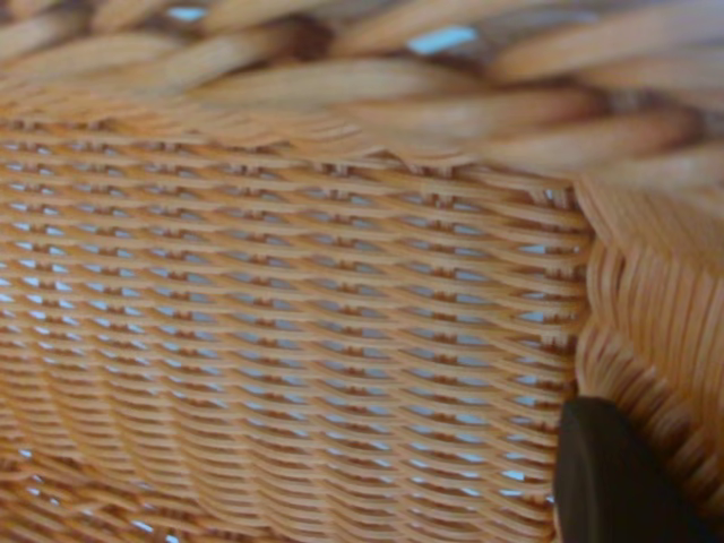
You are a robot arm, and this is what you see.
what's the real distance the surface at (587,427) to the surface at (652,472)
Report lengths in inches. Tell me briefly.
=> From the surface at (587,427) to the surface at (652,472) it is 0.6 inches.
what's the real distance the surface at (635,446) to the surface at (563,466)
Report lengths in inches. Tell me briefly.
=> From the surface at (635,446) to the surface at (563,466) it is 0.7 inches.
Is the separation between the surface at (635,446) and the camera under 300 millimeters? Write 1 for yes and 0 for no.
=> 1
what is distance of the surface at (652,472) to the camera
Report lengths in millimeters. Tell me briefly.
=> The camera is separated from the surface at (652,472) by 99 millimeters.
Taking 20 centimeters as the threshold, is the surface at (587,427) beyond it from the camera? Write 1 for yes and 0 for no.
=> 0
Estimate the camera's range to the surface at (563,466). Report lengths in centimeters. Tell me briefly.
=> Seen from the camera, the surface at (563,466) lies at a depth of 12.2 centimeters.
